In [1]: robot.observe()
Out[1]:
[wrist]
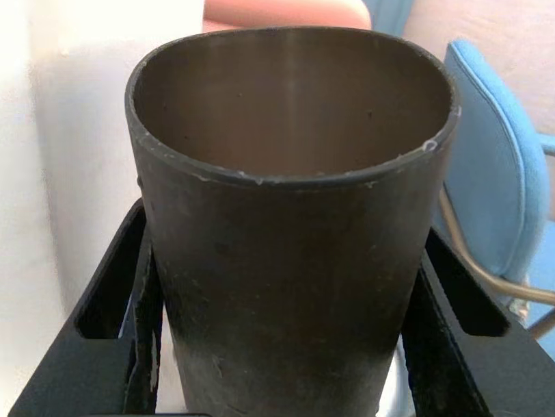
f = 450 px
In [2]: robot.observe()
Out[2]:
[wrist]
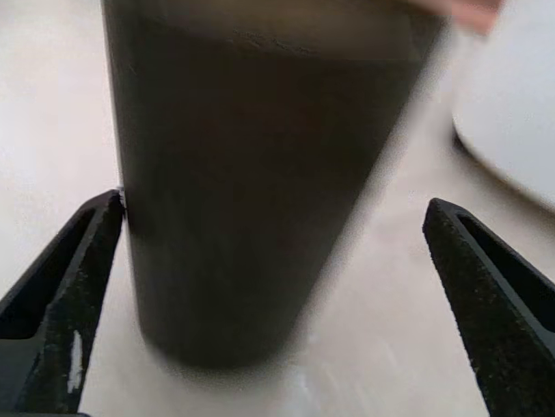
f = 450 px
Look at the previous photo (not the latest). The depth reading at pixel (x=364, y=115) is 11.8 centimeters.
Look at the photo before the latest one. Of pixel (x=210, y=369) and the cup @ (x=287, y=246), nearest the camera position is the cup @ (x=287, y=246).
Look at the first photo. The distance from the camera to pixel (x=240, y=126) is 12.6 centimeters.
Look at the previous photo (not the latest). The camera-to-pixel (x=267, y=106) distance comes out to 12.7 centimeters.
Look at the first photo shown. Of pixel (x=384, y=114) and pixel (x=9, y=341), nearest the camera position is pixel (x=384, y=114).
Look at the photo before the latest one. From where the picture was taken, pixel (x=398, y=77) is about 10.6 centimeters away.
